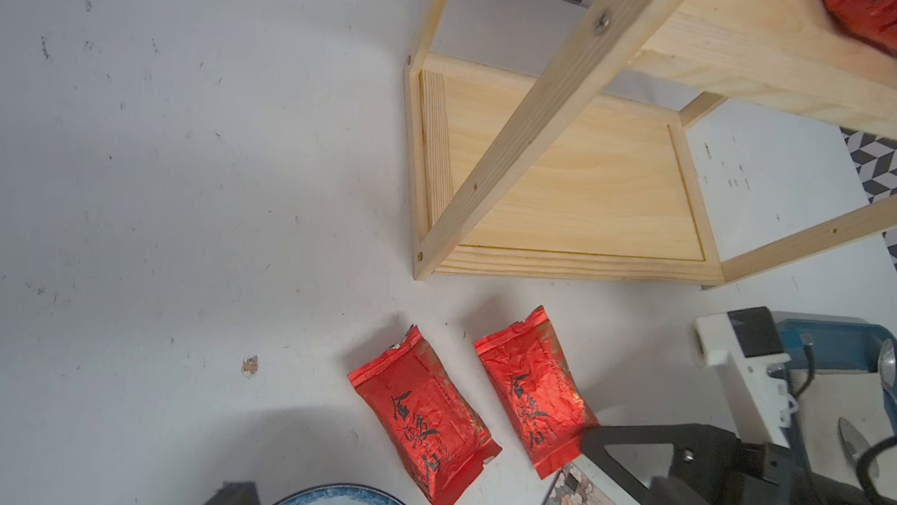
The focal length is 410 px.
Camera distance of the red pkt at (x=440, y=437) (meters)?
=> 0.258
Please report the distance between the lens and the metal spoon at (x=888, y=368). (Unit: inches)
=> 18.0
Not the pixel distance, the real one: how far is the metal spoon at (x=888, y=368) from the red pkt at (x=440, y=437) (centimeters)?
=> 54.7
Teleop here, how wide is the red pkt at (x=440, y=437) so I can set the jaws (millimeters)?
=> 50
